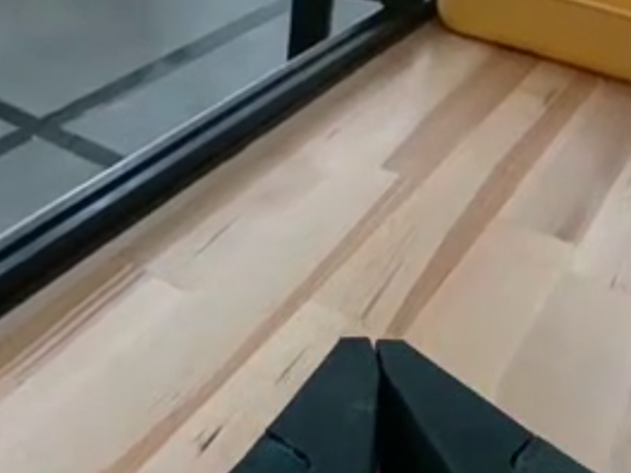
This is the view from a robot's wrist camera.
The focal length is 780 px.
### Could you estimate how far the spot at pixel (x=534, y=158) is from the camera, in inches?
It's 17.9 inches away.

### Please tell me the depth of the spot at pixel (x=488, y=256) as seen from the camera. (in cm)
I'd say 37.6 centimetres.

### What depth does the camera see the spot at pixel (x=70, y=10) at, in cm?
Somewhere near 288.0 centimetres.

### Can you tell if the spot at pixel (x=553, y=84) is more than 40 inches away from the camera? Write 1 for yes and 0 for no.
0

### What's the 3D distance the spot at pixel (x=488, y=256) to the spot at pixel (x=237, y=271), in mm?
I get 121 millimetres.

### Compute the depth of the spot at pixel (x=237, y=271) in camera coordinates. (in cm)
Depth: 35.3 centimetres.

